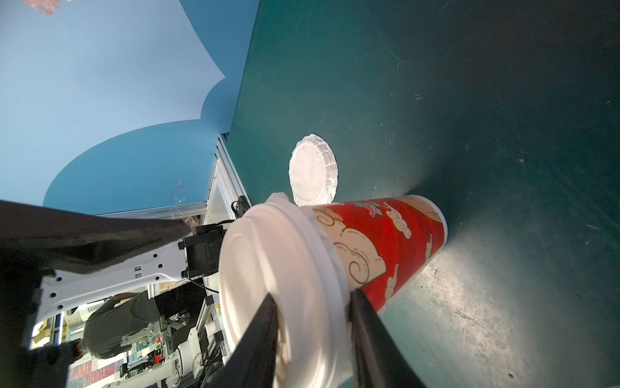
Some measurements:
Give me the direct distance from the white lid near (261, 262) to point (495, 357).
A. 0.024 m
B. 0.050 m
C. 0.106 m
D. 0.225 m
D
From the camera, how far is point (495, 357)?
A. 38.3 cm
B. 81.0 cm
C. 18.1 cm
C
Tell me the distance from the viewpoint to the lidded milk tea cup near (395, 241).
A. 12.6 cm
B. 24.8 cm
A
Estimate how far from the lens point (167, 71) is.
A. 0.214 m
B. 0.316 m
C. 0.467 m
C
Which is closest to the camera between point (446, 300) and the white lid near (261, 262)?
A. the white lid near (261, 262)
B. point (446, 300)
A
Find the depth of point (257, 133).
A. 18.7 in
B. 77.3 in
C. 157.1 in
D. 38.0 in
A
